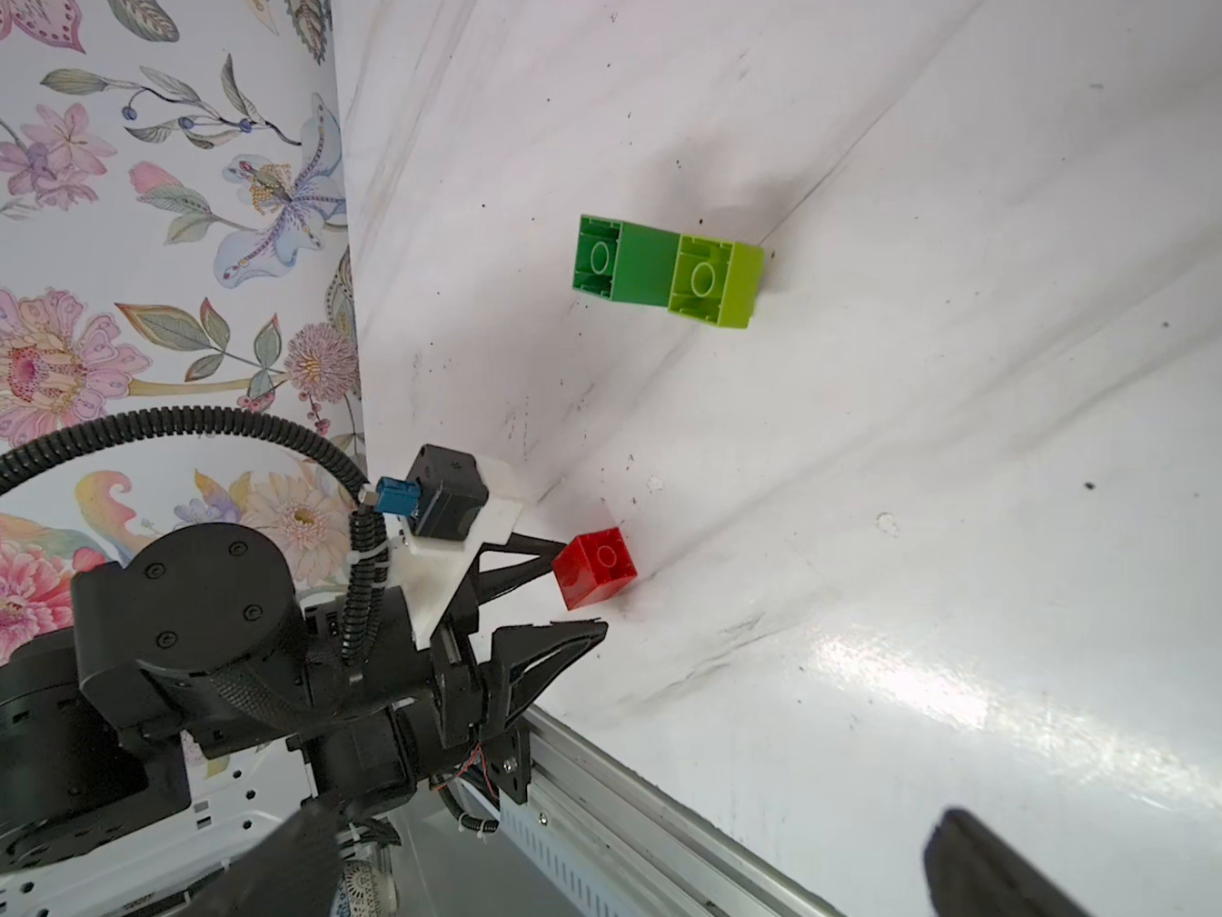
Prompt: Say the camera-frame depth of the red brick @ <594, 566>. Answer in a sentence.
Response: Judging by eye, the red brick @ <594, 566> is 37.0 cm from the camera.

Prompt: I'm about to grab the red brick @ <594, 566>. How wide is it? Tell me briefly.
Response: The red brick @ <594, 566> is approximately 4.9 cm in width.

